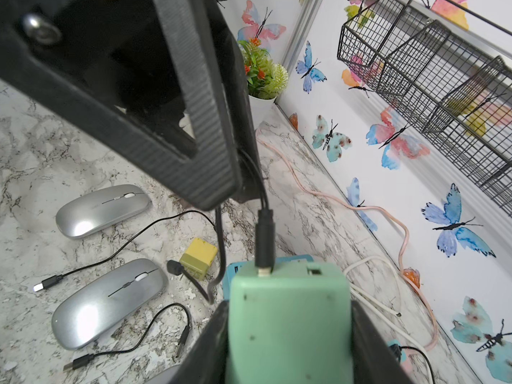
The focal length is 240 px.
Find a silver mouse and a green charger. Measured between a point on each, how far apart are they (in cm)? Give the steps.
Silver mouse: at (113, 296), depth ~ 28.1 cm
Green charger: at (290, 308), depth ~ 7.4 cm
Offset in the image plane ~ 22.1 cm
Depth offset = 28.1 - 7.4 = 20.7 cm
Total distance = sqrt(offset in the image plane**2 + depth offset**2) = sqrt(22.1**2 + 20.7**2) = 30.3 cm
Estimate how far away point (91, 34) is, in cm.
6.4
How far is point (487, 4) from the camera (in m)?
0.413
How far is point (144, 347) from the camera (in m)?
0.284
